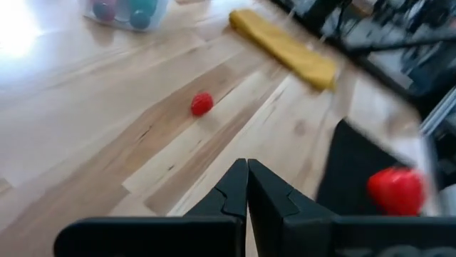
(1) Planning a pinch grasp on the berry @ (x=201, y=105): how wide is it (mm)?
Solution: Around 30 millimetres
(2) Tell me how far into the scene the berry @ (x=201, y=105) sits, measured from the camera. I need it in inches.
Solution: Around 10 inches
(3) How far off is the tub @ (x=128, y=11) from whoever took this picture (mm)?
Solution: Around 281 millimetres
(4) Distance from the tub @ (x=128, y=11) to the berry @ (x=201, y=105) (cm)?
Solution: Around 15 centimetres
